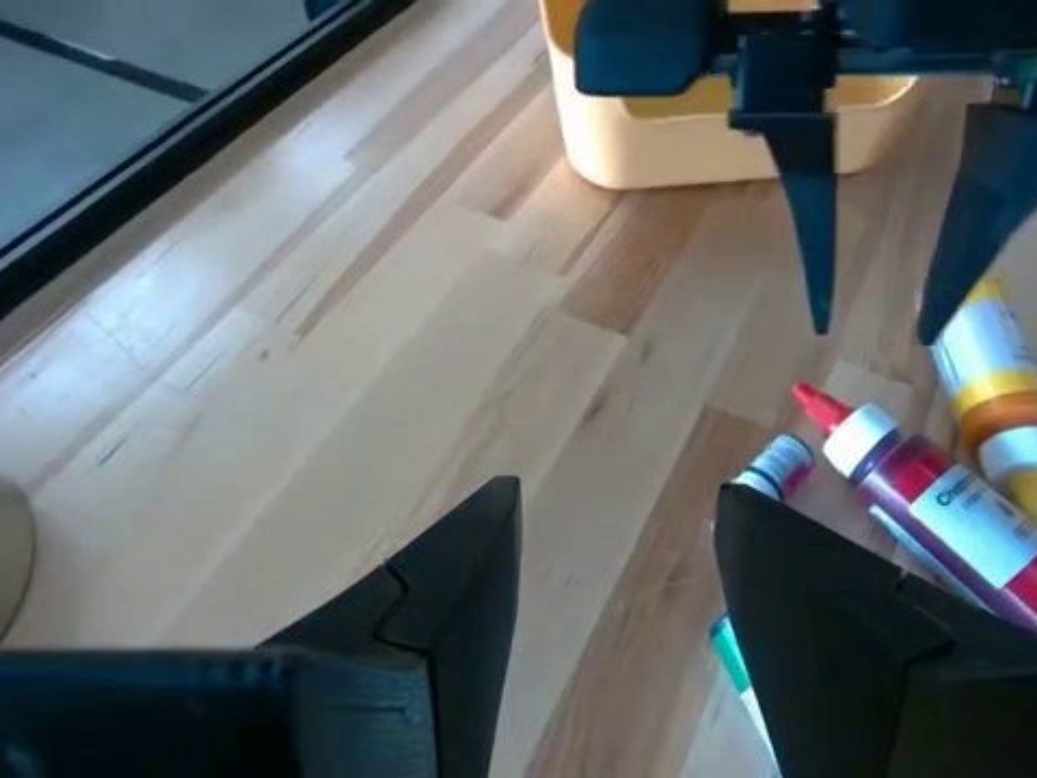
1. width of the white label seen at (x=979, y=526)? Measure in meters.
0.025 m or so.
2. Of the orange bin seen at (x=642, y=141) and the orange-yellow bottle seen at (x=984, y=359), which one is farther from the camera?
My answer is the orange bin.
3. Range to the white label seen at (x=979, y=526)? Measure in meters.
Approximately 0.227 m.
